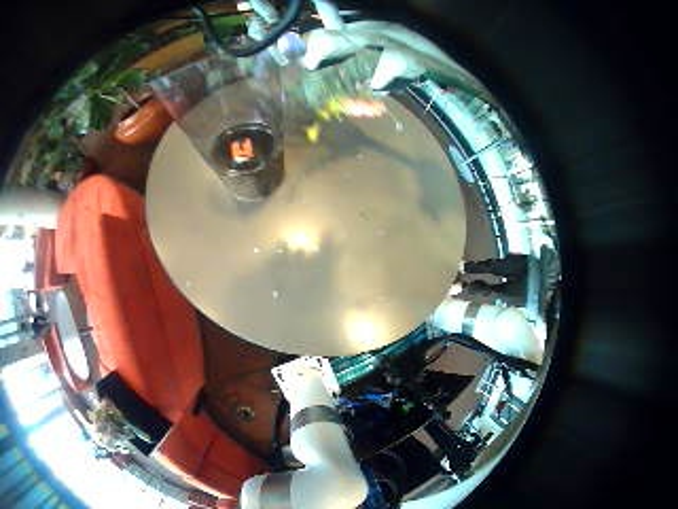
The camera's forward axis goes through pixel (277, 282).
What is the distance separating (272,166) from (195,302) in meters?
0.279

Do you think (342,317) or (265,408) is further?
(265,408)

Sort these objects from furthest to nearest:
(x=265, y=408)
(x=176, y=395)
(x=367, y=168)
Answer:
(x=265, y=408) → (x=176, y=395) → (x=367, y=168)

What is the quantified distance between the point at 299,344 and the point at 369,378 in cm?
27.1

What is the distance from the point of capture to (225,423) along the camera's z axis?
1055 millimetres

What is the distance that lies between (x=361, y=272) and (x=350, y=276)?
0.076ft

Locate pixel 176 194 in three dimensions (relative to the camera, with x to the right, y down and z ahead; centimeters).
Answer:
(-21.6, -19.2, 28.0)

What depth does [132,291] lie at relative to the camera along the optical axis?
1.754 feet

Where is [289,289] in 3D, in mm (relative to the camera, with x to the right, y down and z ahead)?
(23, 13, 284)

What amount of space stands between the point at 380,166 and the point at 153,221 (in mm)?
523

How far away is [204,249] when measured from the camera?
0.938ft

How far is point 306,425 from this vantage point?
20.3 centimetres

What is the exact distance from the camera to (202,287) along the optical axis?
0.957ft

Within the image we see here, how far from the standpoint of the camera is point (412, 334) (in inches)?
13.72

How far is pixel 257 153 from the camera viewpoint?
0.593ft

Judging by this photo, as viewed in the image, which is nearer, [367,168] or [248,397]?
[367,168]

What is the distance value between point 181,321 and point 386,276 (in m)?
0.963

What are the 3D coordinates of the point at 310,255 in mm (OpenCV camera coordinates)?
(61, -48, 278)

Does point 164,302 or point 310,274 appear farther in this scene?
point 164,302

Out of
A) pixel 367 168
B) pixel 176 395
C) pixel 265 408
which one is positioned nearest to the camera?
pixel 367 168

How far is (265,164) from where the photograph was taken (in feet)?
0.619

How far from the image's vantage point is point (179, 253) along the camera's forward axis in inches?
11.39

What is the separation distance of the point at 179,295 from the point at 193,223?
0.709 m
